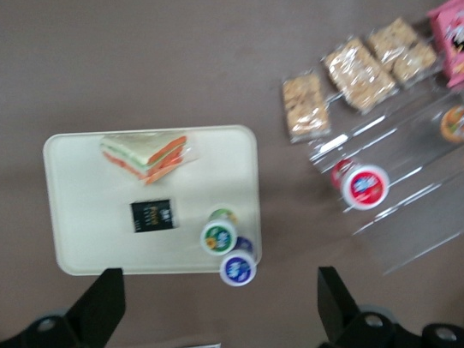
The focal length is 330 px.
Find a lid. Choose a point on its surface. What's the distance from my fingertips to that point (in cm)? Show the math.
Where the fingertips would meet: pixel (223, 270), depth ≈ 15.5 cm
Lid: pixel (365, 186), depth ≈ 41.2 cm
Ahead = object depth - fingertip depth = 41.2 - 15.5 = 25.7 cm
Right of the fingertips ≈ 16.1 cm
Down from the fingertips ≈ -1.6 cm
Straight-line distance = √(ahead² + right² + down²) = √(25.7² + 16.1² + (-1.6)²) = 30.4 cm
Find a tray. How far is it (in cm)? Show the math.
Pixel: (91, 192)
Edges: (50, 207), (257, 197)
Apparent size = √((257 - 50)² + (207 - 197)²) = 207 px
Physical size ≈ 38.5 cm
Distance = focal length · physical size / apparent size = 330 · 38.5 / 207 = 61.4 cm
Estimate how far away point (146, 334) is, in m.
0.640
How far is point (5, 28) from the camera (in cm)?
57.0
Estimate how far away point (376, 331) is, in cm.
9.0
